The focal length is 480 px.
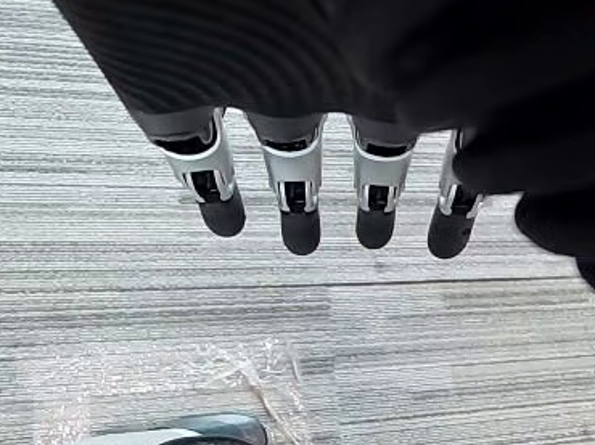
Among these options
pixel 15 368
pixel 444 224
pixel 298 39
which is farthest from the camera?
pixel 15 368

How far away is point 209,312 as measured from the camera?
607mm

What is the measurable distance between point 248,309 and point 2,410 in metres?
0.271

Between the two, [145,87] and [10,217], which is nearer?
[145,87]

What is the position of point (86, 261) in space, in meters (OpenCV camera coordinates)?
(-0.238, 0.048, 0.615)

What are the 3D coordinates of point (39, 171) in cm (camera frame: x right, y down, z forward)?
(-29.2, -5.4, 64.3)

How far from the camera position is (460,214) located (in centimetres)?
17.8

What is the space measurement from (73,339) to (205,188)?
0.489 m

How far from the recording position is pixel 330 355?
1.961 feet

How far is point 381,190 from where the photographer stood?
0.585 feet

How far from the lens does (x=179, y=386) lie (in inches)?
22.77

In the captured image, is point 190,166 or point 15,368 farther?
point 15,368

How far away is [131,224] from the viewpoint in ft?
2.067

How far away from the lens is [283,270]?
62.8 cm

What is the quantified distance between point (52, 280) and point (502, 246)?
0.567m

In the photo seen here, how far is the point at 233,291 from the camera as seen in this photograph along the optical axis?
61.6 centimetres

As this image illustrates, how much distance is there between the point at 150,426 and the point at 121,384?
0.187 feet

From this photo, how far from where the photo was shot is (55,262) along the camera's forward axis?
612mm

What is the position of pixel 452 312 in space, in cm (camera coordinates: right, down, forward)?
(20.9, 12.1, 62.8)

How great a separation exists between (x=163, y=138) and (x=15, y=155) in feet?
1.922

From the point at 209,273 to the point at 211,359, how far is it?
4.03 inches

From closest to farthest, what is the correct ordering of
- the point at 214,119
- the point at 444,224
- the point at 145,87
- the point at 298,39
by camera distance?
the point at 298,39, the point at 145,87, the point at 214,119, the point at 444,224
